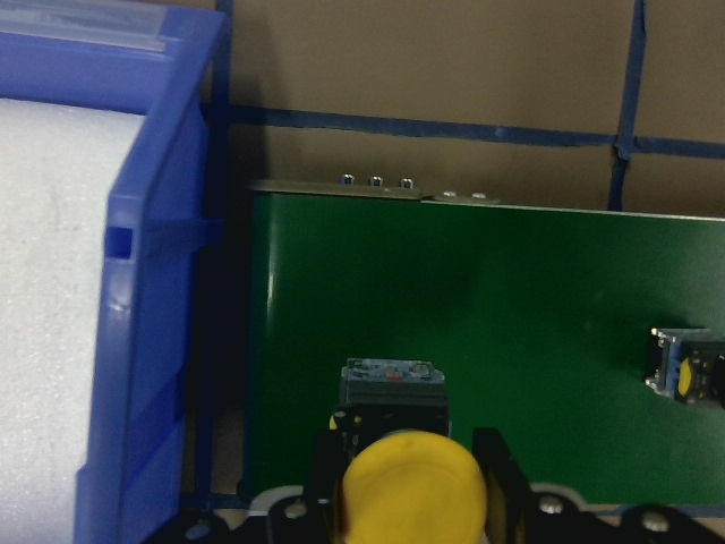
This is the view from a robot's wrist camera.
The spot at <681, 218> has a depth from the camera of 25.9 cm.
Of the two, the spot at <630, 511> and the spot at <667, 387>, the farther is the spot at <667, 387>.
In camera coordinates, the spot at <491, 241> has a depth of 24.9 cm.
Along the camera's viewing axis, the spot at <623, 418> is 26.6 cm out.
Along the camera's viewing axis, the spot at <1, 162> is 27.0 cm out.
